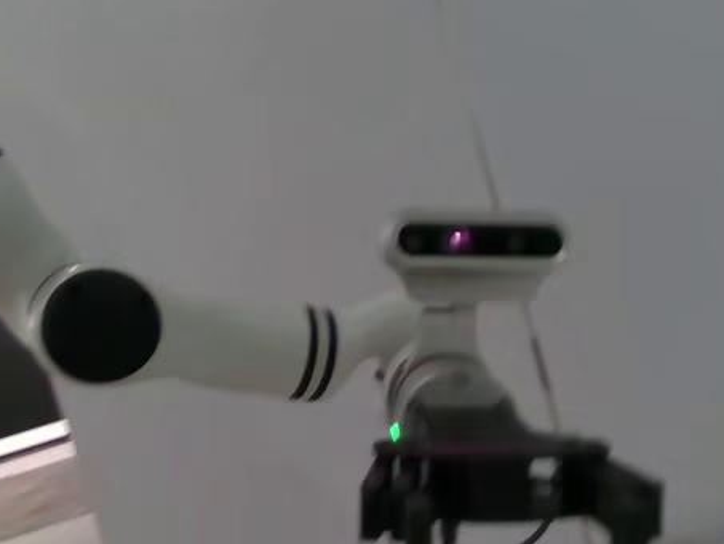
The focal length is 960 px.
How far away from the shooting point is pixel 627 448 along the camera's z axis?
2.701ft

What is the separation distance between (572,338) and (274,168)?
290mm

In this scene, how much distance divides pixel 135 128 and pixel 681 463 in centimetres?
54.1

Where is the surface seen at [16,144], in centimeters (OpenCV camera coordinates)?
(-28.0, -10.3, 80.2)

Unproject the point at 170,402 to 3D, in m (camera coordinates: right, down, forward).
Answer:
(-0.158, 0.108, 0.805)

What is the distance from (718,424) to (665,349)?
80 mm

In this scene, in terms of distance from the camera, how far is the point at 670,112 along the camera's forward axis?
819 millimetres

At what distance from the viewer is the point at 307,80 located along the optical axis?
0.808m

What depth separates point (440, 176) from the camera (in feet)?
2.663

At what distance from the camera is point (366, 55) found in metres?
0.808

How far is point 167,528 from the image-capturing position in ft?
2.648

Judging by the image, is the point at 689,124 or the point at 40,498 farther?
the point at 40,498

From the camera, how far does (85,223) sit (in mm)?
802

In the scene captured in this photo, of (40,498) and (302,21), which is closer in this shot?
(302,21)

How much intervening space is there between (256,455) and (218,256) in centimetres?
16.8

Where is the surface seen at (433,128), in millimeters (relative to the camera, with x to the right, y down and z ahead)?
(60, -120, 811)

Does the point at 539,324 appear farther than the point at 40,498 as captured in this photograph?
No

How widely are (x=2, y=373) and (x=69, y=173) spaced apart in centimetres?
281.7

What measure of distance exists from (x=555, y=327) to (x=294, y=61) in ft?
1.025

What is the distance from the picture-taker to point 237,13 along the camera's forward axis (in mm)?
807

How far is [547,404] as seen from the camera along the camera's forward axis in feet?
2.684
